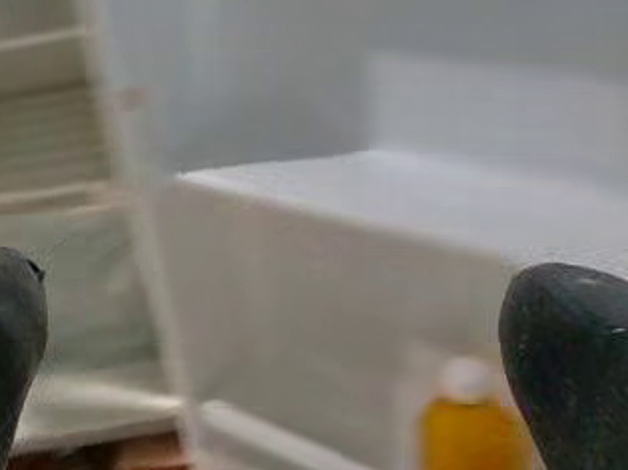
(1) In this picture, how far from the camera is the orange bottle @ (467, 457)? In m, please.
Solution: Its depth is about 0.572 m.
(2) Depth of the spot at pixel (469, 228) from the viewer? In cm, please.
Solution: It's about 45.7 cm away.
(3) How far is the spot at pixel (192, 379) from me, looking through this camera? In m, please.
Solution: Approximately 0.644 m.
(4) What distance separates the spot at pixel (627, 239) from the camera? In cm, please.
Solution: It's about 42.8 cm away.
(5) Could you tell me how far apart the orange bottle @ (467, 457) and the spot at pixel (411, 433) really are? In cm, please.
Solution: Somewhere around 7.9 cm.
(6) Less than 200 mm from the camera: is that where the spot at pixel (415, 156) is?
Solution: No.
